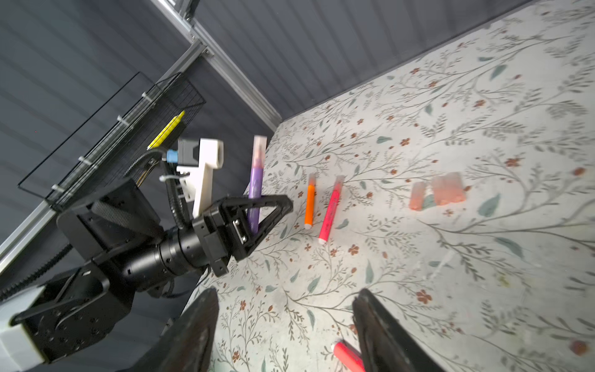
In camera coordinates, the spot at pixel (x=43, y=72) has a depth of 18.6 inches.
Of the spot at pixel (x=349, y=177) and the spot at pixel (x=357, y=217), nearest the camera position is the spot at pixel (x=357, y=217).
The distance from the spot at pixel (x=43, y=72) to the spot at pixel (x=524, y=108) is 35.2 inches.
